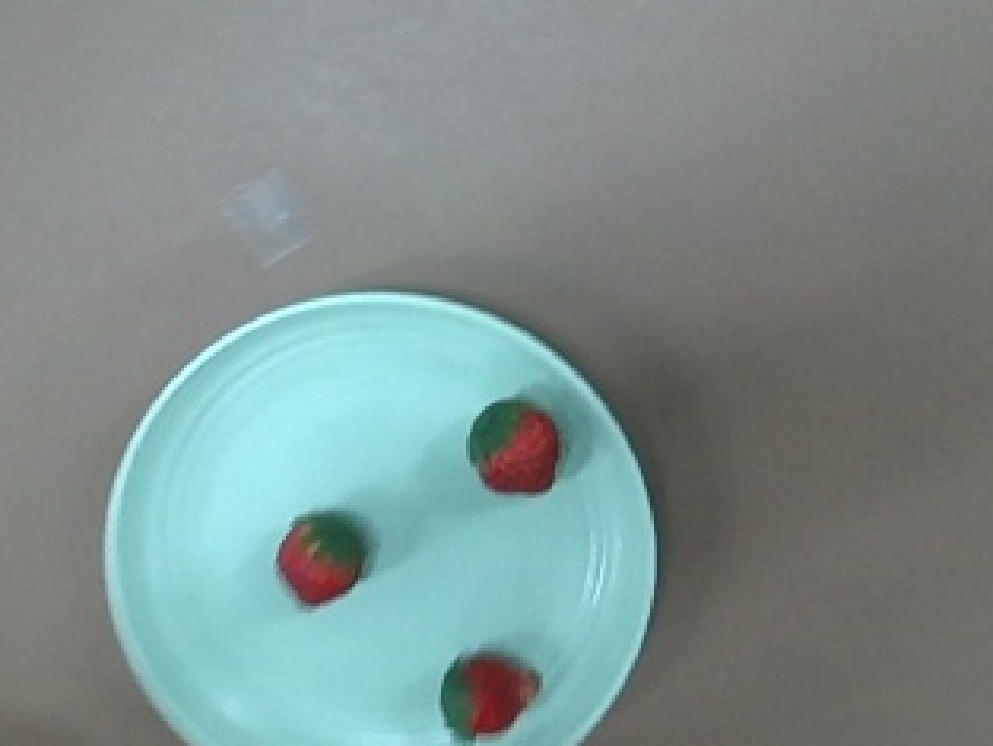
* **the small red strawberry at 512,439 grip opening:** 32 mm
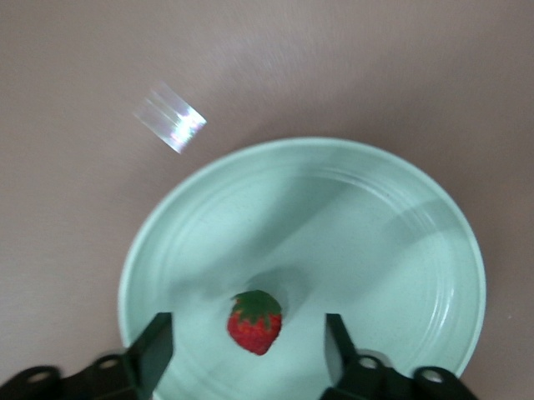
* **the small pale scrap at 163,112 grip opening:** 30 mm
